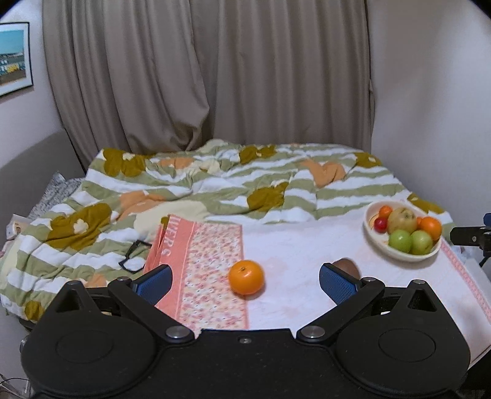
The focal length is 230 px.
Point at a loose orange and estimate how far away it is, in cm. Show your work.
Position in the image: (246, 277)
Opposite edges: (243, 259), (249, 296)
Apparent size = √((249 − 243)² + (296 − 259)²) = 37 px
Actual size ≈ 6.0 cm
Distance = focal length × actual size / apparent size = 230 × 6.0 / 37 = 37.3 cm
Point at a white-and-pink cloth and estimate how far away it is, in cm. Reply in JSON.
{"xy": [295, 245], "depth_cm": 44.4}
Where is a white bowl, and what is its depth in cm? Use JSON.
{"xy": [399, 253], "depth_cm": 35.2}
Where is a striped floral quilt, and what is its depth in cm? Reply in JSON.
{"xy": [215, 190], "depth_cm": 97.4}
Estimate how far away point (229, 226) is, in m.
0.55
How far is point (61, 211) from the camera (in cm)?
78.5
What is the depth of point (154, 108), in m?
1.20
